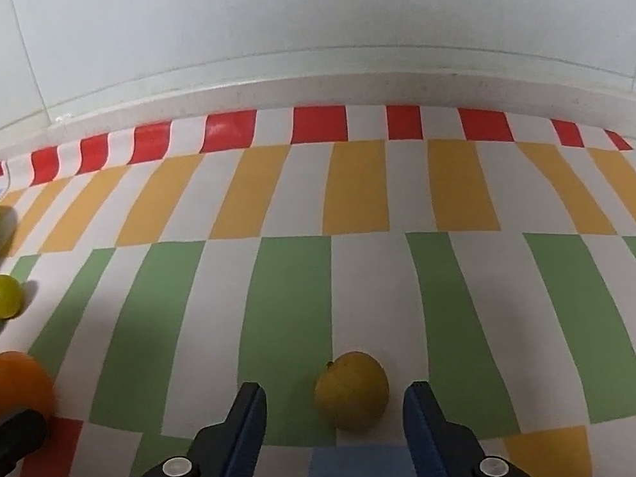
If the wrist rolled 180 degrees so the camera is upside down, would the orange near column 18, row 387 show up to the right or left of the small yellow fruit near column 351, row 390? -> right
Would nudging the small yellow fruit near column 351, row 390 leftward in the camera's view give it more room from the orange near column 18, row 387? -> no
